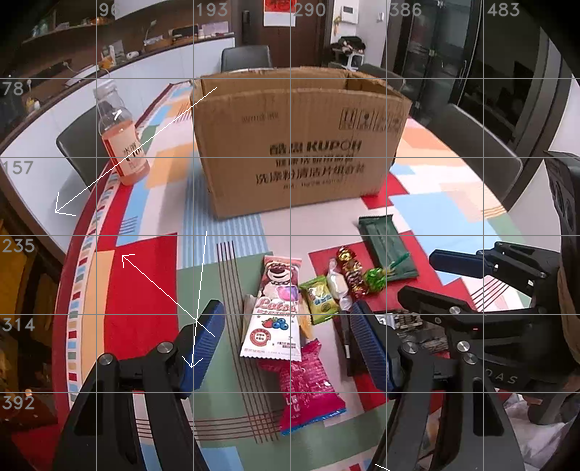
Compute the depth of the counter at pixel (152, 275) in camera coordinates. Approximately 21.6 centimeters.
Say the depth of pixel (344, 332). Pixel (344, 332) sits about 18.3 centimeters away.
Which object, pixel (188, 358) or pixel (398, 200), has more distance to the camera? Looks like pixel (398, 200).
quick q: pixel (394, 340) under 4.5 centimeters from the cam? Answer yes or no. no
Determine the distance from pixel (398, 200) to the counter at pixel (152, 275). Estimated: 34.6 centimeters.
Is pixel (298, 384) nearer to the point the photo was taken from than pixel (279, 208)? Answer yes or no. yes
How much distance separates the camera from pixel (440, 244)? Roughly 25.6 centimeters.
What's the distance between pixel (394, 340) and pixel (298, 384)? Around 9.3 centimeters, point to point.
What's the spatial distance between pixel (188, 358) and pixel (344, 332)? Best guess: 14.7 centimeters.
